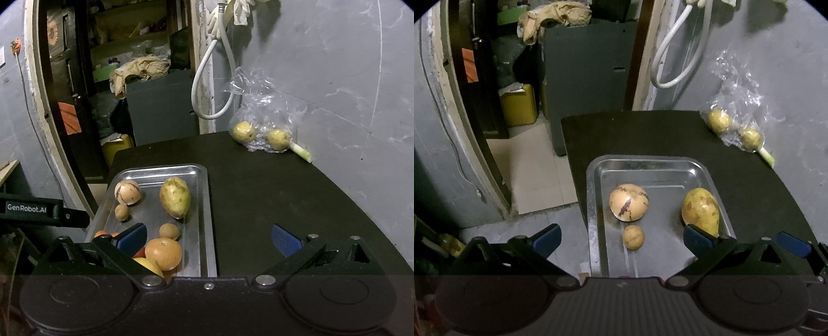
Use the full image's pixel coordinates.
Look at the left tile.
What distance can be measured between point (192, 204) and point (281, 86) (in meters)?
0.405

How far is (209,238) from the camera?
268 millimetres

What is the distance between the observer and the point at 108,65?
59.35 inches

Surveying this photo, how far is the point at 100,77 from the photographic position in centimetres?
146.7

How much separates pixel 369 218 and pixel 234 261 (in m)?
0.284

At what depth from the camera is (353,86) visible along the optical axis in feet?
0.845

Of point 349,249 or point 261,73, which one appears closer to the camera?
point 349,249

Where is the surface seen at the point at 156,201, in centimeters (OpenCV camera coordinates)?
(-10.1, 4.5, 35.6)

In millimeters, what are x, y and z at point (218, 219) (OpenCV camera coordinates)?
(15, 70, 314)

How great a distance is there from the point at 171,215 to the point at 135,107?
98.2 cm

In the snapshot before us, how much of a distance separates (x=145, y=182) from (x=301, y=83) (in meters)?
0.438

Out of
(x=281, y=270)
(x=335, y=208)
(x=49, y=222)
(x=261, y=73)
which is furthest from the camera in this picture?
(x=261, y=73)

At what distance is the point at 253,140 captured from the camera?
49.5 cm

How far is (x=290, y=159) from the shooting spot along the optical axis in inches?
17.77

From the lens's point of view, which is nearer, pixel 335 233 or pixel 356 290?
pixel 356 290

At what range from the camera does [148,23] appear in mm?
1399

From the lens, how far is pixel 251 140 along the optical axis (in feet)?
1.626

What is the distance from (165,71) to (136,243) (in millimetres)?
1492

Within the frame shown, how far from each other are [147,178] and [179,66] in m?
1.164

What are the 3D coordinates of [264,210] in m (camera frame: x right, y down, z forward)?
(0.097, 0.057, 0.326)

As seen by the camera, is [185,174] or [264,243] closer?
[264,243]

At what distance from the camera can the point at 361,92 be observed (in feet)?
0.803

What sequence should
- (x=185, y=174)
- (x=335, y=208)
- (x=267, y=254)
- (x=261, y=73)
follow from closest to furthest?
(x=267, y=254), (x=335, y=208), (x=185, y=174), (x=261, y=73)
